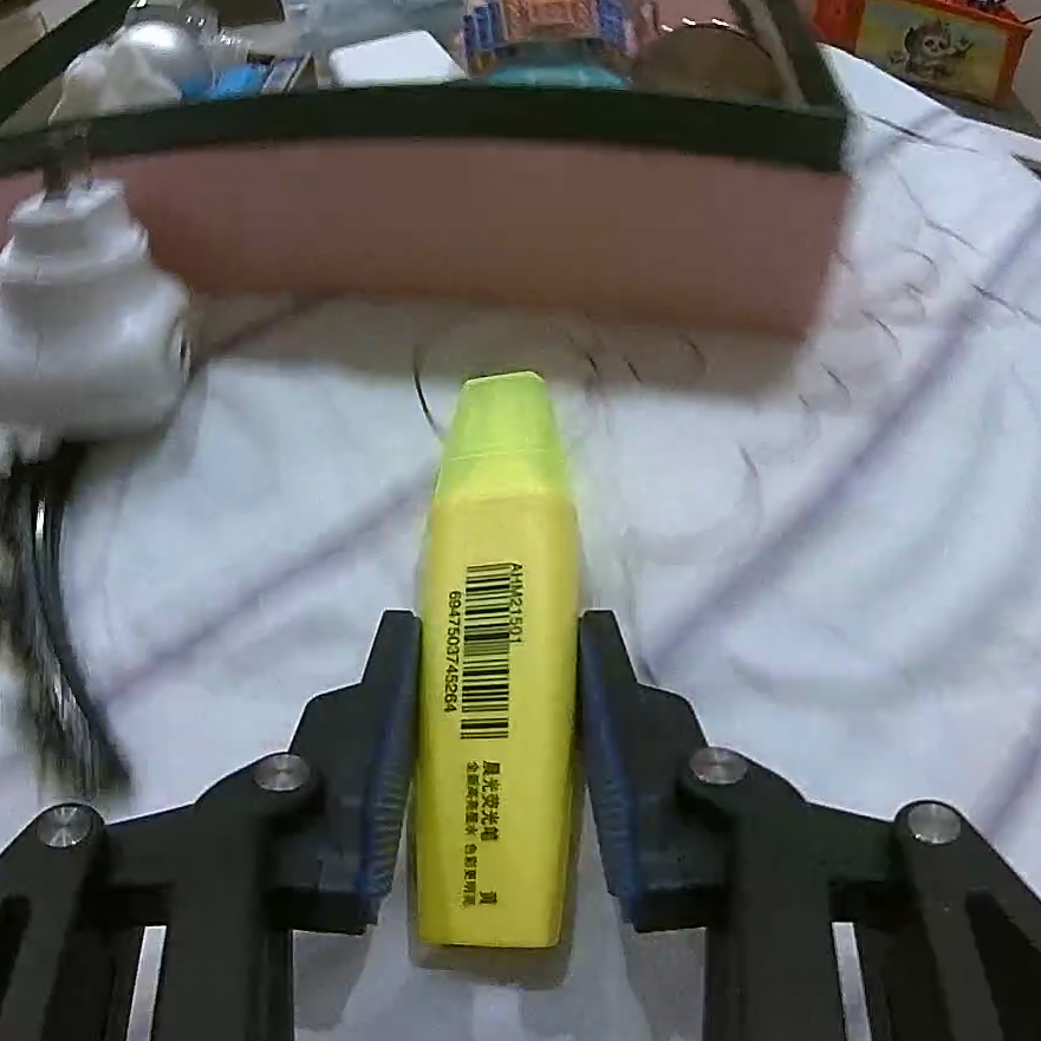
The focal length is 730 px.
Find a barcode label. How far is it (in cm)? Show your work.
Location: (502, 649)
Edges: (488, 739), (492, 564)
Span in the image = sqrt((492 - 488)^2 + (739 - 564)^2) = 175 px
Physical span: about 2.5 cm
Distance = focal length * physical span / span in the image = 730 * 2.5 / 175 = 10.4 cm
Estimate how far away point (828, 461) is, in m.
0.14
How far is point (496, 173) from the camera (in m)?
0.14
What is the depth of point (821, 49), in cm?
14.0
